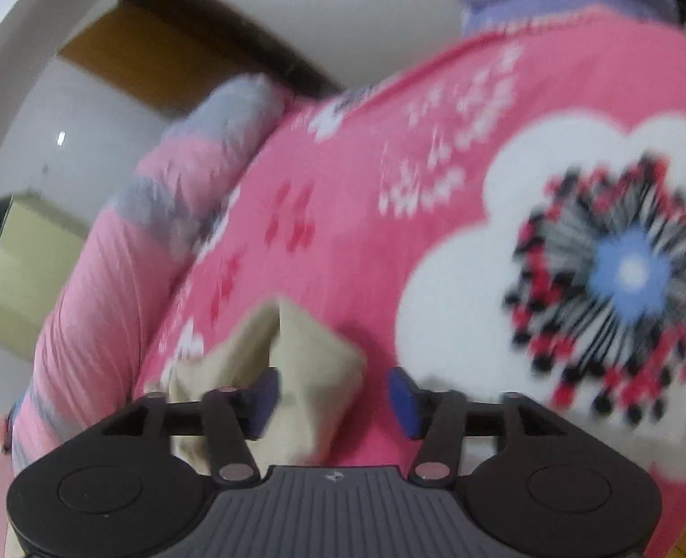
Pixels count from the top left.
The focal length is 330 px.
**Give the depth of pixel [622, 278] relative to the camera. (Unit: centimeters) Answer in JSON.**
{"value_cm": 11}

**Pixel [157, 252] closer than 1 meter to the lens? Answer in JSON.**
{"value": true}

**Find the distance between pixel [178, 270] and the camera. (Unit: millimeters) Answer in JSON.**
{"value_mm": 794}

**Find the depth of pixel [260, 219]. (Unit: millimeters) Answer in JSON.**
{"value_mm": 536}

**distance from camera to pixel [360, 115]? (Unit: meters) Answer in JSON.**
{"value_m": 0.40}

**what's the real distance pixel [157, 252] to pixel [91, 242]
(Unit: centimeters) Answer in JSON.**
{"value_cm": 19}

